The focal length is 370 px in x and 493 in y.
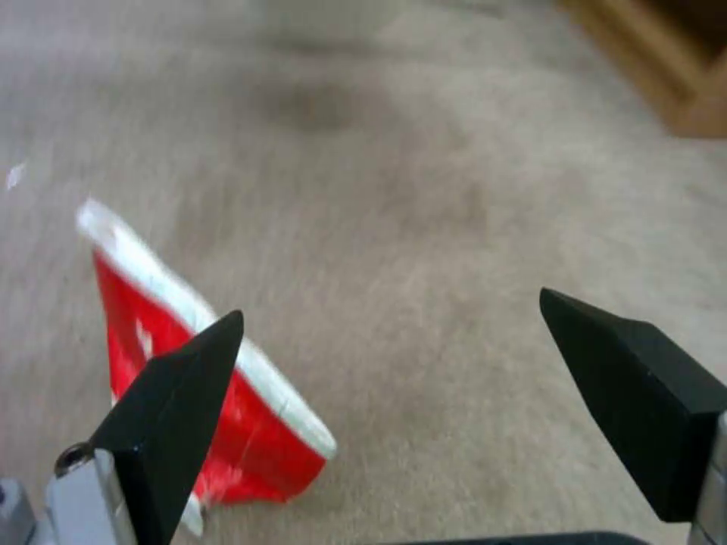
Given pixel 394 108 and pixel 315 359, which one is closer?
pixel 315 359

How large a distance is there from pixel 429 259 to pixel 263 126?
0.20m

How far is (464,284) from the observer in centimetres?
35.2

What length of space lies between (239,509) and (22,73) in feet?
1.17

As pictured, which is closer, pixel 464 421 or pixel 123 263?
pixel 123 263

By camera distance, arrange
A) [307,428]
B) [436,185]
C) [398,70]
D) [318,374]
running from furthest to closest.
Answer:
[398,70] → [436,185] → [318,374] → [307,428]

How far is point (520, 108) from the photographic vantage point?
1.837 feet

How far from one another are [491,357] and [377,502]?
0.14 metres

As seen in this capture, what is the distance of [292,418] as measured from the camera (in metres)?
0.18

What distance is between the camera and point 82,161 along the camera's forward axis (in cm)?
30.7

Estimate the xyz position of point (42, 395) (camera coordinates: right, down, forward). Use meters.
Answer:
(-0.189, 0.057, 0.218)

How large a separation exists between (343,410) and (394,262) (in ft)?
0.40

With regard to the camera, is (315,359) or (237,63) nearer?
(315,359)

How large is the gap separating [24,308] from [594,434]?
424 mm

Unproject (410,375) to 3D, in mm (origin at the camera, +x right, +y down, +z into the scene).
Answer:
(37, 62, 289)

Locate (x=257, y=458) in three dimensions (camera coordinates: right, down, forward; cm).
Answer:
(-5.4, 7.4, 19.2)

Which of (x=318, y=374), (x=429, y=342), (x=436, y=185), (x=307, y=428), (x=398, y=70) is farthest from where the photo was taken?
(x=398, y=70)

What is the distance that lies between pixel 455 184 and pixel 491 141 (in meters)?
0.11

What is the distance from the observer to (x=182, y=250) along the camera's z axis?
0.953 feet

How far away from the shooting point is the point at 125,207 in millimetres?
297

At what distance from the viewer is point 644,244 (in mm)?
465

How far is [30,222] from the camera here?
0.27 meters

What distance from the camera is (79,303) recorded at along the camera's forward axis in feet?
0.82
